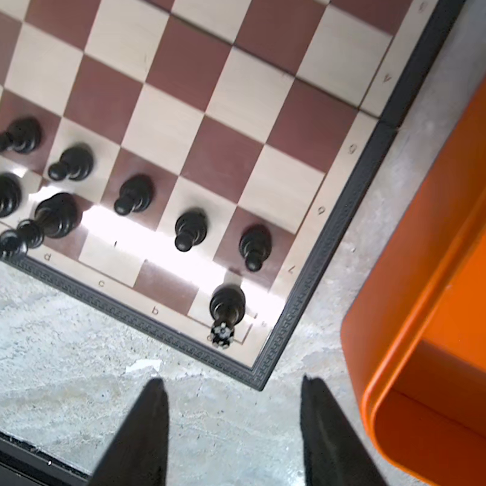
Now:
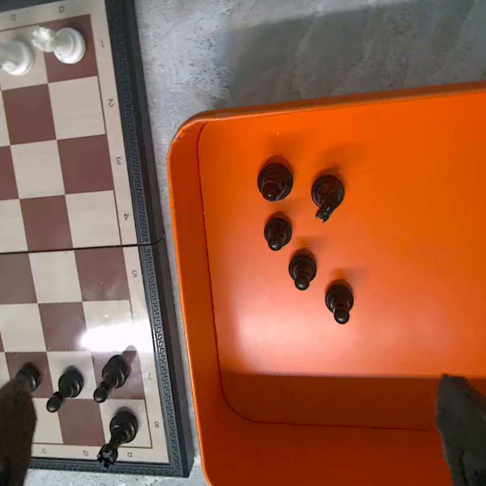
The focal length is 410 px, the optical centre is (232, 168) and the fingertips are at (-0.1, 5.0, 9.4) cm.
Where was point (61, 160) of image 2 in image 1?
out of view
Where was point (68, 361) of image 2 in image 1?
[200, 200]
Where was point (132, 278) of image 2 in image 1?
[345, 153]
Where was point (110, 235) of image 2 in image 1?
[353, 88]
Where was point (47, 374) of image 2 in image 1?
[162, 202]
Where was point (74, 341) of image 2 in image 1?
[223, 183]
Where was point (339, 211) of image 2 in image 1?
out of view
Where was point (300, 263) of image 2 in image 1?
out of view
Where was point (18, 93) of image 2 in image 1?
out of view
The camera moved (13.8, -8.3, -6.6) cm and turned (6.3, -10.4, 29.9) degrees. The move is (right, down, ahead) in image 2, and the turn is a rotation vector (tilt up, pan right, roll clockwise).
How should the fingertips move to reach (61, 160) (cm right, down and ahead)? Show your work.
Same point in image 1: out of view, so can't triangulate
Depth by eye ≈ 24.1 cm
Right of the camera = (x − centre x) × depth / focal length = (61 − 232) × 24.1 / 410 = -10.1 cm
Down from the camera = (y − centre y) × depth / focal length = (160 − 168) × 24.1 / 410 = -0.5 cm
From the fingertips = (right, down, depth) − fingertips = (-10.1, -0.5, 24.1) − (-0.1, 5.0, 9.4) = (-10.0, -5.5, 14.7) cm
Between the fingers? no
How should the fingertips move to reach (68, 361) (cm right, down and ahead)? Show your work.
Same point in image 1: (200, 200)
Lens distortion: small
Without the rotation = (200, 200) rotated by (-6.3, 10.4, -29.9) degrees = (304, 237)
Shift in x = 304 − 68 = 236 px
Pixels from centre = 304 − 232 = 72 px
Depth = (focal length × move right − pixels from centre × move ahead) / shift = (410 × 13.8 − 72 × (-6.6)) / 236 = (5658 − (-475.2)) / 236 = 6133.2 / 236 = 26.0 cm
Right of the camera ≈ -10.4 cm
Down from the camera ≈ 11.5 cm
From the fingertips = (right, down, depth) − fingertips = (-10.4, 11.5, 26.0) − (-0.1, 5.0, 9.4) = (-10.3, 6.5, 16.6) cm
Between the fingers? no
